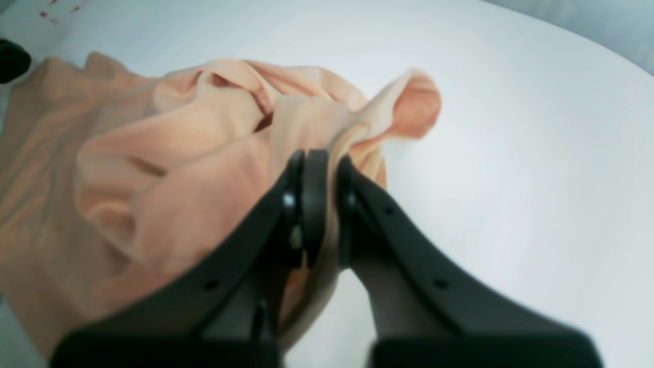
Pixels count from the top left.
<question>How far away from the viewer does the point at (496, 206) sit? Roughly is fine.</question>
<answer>30 centimetres</answer>
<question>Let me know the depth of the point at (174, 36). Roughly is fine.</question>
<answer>39 centimetres</answer>
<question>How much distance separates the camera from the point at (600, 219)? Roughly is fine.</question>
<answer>30 centimetres</answer>
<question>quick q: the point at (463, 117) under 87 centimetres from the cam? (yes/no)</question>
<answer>Yes</answer>
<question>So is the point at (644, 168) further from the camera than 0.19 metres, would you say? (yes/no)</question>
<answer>Yes</answer>
